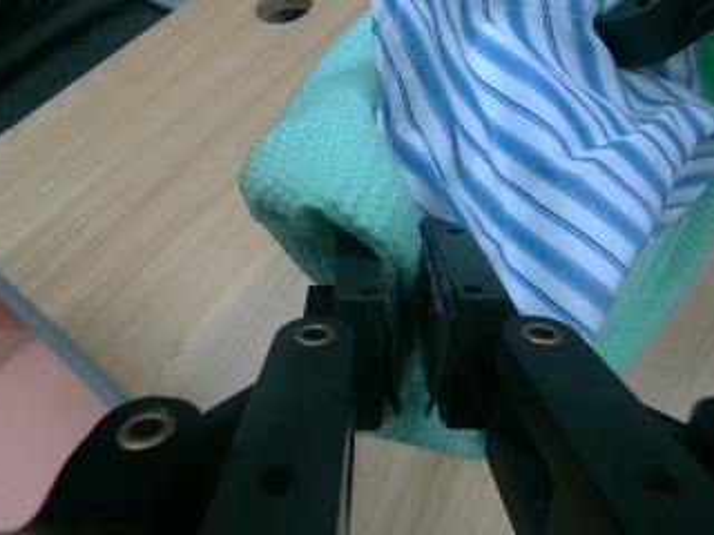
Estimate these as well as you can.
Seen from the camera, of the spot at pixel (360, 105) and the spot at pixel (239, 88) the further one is the spot at pixel (239, 88).
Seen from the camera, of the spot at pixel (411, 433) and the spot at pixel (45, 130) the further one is the spot at pixel (45, 130).
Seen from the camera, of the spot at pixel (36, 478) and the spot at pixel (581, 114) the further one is the spot at pixel (36, 478).
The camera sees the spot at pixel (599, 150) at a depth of eleven centimetres.
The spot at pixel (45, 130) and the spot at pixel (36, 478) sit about twenty-six centimetres from each other.
